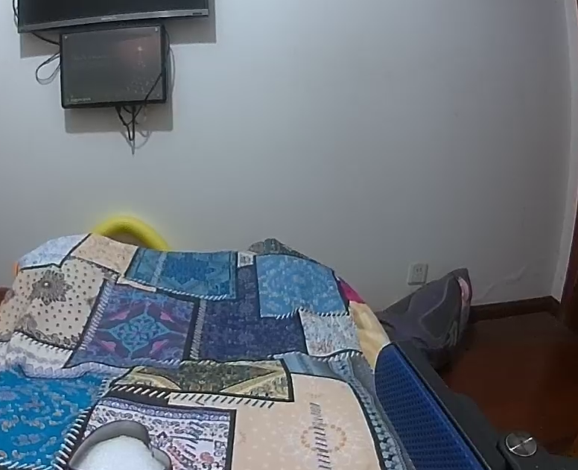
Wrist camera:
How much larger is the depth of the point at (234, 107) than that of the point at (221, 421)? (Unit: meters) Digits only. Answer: 1.12
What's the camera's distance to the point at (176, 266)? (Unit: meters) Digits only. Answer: 1.07
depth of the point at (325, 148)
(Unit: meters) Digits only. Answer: 1.73
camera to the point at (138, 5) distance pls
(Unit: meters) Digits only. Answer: 1.41
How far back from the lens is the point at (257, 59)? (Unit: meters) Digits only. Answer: 1.60
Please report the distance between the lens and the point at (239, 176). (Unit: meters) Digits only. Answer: 1.70
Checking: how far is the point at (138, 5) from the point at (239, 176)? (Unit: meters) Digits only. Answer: 0.73
